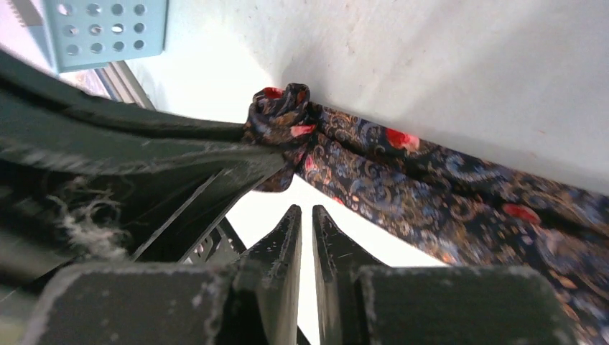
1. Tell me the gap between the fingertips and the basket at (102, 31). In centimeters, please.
Roughly 20.6 centimeters
